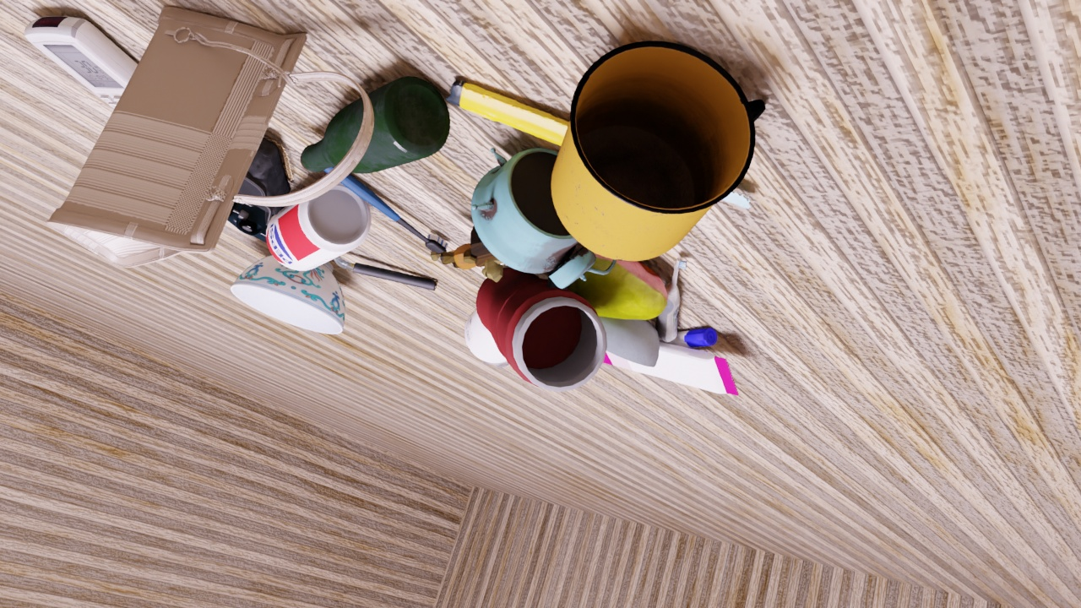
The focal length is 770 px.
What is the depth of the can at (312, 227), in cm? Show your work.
Opposite edges: (270, 251), (369, 208)
True size across the line of sight ≈ 10.8 cm
Size in pixels = √((369 − 270)² + (251 − 208)²) = 108 px
Depth = focal length × true size / size in pixels = 770 × 10.8 / 108 = 77.0 cm
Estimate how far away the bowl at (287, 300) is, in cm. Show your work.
Opposite edges: (230, 287), (345, 304)
True size across the line of sight ≈ 14.7 cm
Size in pixels = √((345 − 230)² + (304 − 287)²) = 116 px
Depth = focal length × true size / size in pixels = 770 × 14.7 / 116 = 97.6 cm
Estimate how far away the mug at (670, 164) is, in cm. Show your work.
Opposite edges: (651, 41), (651, 259)
True size across the line of sight ≈ 12.9 cm
Size in pixels = 259 − 41 = 218 px
Depth = focal length × true size / size in pixels = 770 × 12.9 / 218 = 45.6 cm
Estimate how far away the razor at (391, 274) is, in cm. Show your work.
Opposite edges: (334, 261), (436, 285)
True size across the line of sight ≈ 12.5 cm
Size in pixels = √((436 − 334)² + (285 − 261)²) = 105 px
Depth = focal length × true size / size in pixels = 770 × 12.5 / 105 = 91.7 cm
